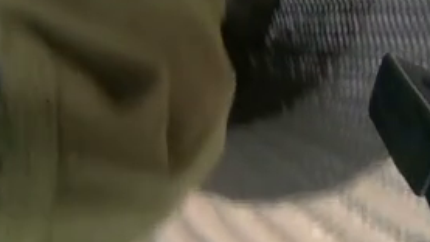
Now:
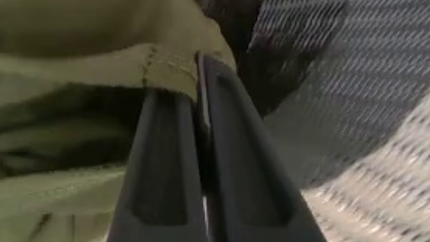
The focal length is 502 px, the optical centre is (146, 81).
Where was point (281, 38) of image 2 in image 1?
[302, 33]
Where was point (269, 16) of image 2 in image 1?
[289, 10]
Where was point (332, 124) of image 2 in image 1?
[349, 128]
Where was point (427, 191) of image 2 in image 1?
out of view
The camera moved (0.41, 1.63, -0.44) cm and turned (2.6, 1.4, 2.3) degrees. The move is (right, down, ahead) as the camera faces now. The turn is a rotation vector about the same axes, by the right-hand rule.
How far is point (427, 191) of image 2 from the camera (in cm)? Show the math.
Same point in image 1: out of view, so can't triangulate
Depth ~ 34.1 cm
